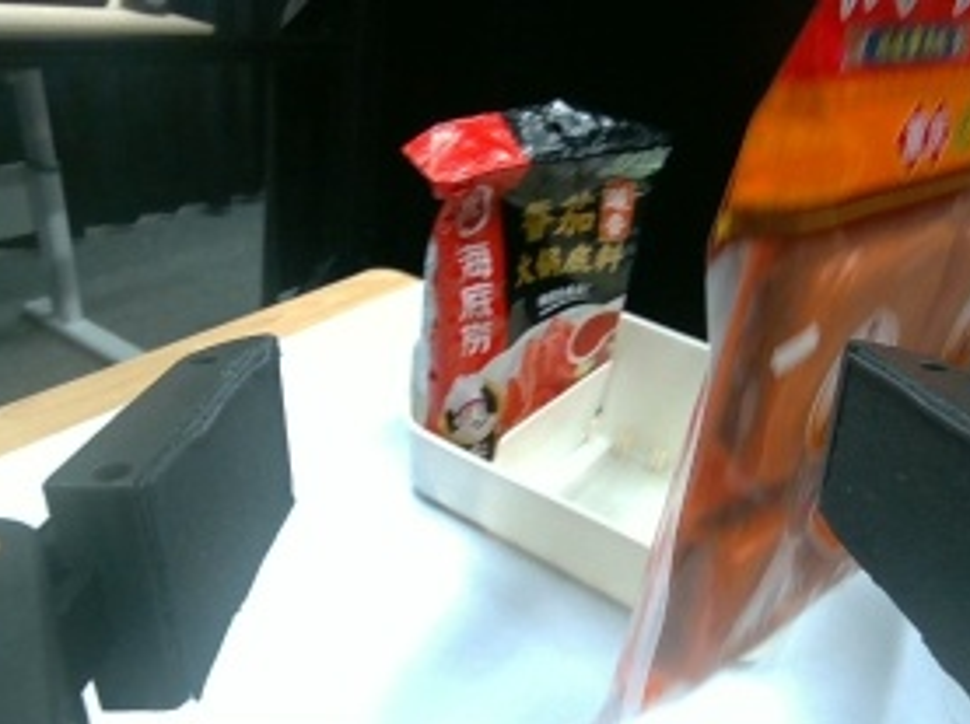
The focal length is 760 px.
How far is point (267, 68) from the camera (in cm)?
134.6
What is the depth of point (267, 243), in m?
1.536
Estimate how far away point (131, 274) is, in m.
2.110
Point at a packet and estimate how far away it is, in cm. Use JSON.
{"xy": [541, 169], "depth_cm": 35.6}
